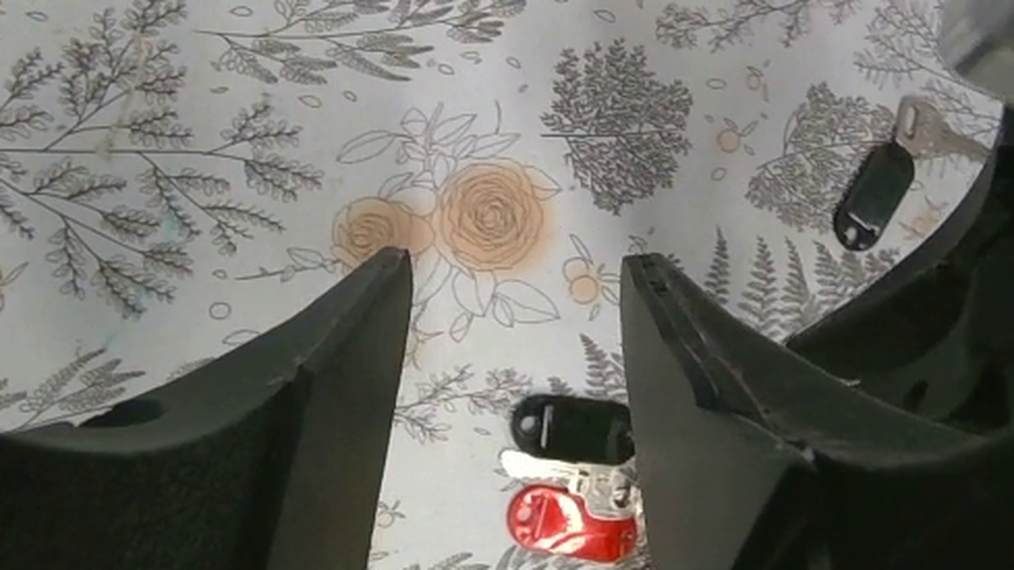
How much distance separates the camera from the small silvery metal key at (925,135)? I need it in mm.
339 mm.
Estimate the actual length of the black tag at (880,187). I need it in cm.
4.8 cm.
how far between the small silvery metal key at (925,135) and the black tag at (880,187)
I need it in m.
0.034 m.
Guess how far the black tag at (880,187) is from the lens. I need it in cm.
32.9 cm.
